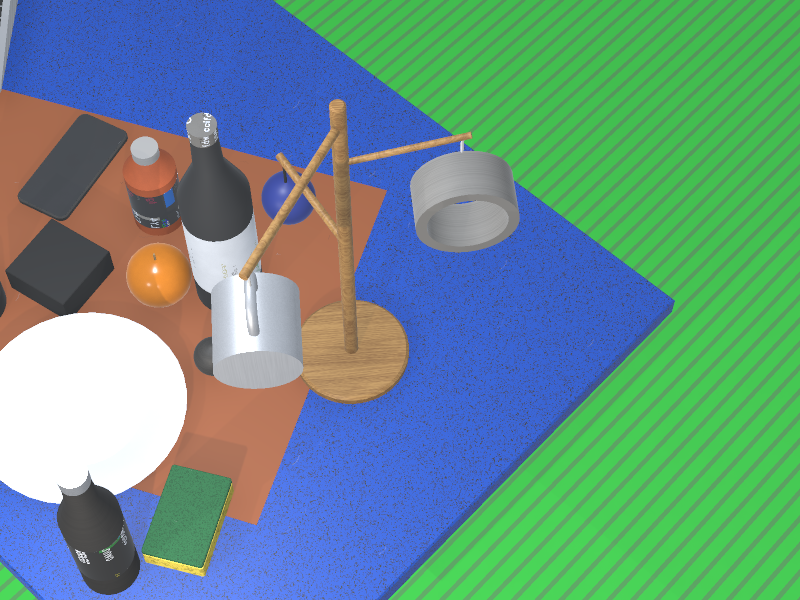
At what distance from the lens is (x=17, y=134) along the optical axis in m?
1.945

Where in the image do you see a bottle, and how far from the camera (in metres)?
(95,530), 1.525 metres

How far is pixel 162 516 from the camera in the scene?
1662 millimetres

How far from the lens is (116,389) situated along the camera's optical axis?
5.794ft

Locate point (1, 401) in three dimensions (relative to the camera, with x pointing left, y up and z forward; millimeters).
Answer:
(429, -109, 1751)

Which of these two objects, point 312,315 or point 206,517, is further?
point 312,315

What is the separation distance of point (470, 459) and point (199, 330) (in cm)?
33.7

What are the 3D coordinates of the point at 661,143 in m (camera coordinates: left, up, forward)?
(-0.466, 0.279, 2.902)

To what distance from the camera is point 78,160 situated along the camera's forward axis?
6.283ft

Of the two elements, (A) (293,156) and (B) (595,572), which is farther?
(B) (595,572)

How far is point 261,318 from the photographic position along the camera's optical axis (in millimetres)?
1394

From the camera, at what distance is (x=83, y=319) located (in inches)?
70.77

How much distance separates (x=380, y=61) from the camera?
2997mm

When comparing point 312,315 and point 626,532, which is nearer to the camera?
point 312,315

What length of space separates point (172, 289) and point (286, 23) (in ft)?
1.418

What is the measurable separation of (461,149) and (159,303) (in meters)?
0.469

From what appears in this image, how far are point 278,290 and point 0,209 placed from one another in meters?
0.604

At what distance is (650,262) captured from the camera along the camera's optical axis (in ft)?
9.105
